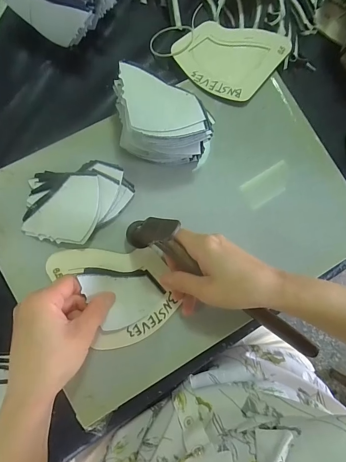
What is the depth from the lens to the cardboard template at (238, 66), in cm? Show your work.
Edge pixels: (170, 50), (291, 50)
True span parallel to the image plane ≈ 15.3 cm
Span in pixels = 291 - 170 = 121 px
Focal length ≈ 300 px
Depth = focal length * true span / span in pixels = 300 * 15.3 / 121 = 37.9 cm
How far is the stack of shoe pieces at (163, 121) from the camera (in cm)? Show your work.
Edge pixels: (119, 62), (199, 166)
True span parallel to the image plane ≈ 14.1 cm
Span in pixels = sqrt((199 - 119)^2 + (166 - 62)^2) = 131 px
Depth = focal length * true span / span in pixels = 300 * 14.1 / 131 = 32.3 cm
